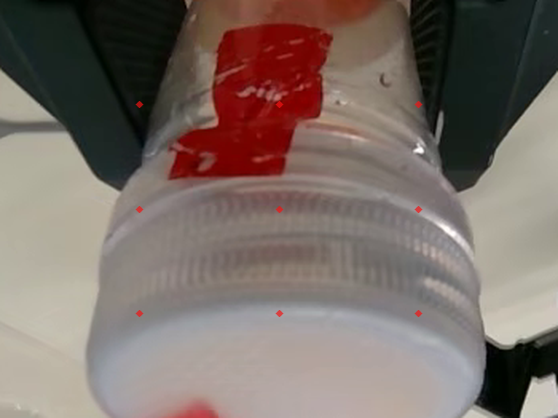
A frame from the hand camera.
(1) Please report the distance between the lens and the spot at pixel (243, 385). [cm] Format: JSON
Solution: {"estimate_cm": 6.1}
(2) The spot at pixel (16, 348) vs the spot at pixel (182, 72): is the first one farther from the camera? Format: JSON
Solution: {"estimate": true}
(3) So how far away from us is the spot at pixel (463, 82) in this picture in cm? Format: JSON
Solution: {"estimate_cm": 6.2}
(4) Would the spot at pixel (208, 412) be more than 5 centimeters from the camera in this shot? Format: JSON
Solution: {"estimate": true}
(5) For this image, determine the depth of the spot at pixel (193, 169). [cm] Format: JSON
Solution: {"estimate_cm": 6.0}
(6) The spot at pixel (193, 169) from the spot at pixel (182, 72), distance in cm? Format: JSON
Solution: {"estimate_cm": 1.7}
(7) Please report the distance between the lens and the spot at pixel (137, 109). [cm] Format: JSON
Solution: {"estimate_cm": 7.1}
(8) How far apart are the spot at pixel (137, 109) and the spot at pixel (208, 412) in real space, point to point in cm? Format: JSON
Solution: {"estimate_cm": 3.3}
